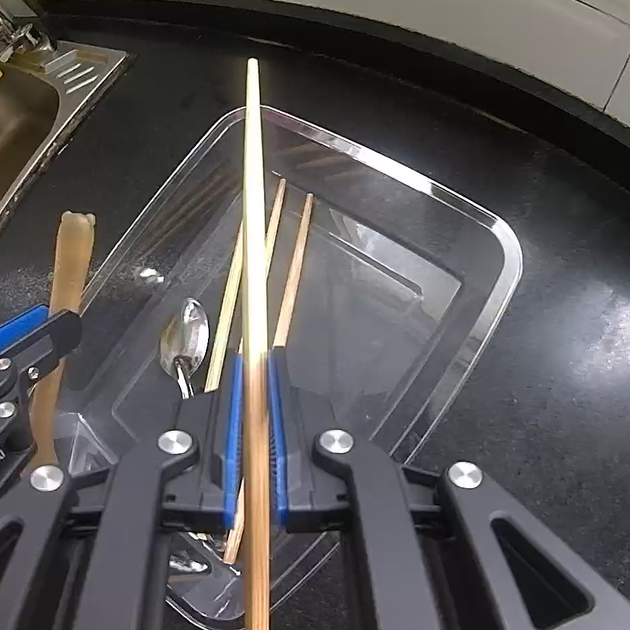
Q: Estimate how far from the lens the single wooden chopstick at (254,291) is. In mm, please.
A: Looks like 136 mm.
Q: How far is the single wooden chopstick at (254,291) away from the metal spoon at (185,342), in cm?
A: It comes to 12.6 cm.
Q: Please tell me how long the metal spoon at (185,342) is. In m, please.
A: Looks like 0.051 m.
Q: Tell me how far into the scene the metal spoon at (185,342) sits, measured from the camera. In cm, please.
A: About 24.7 cm.
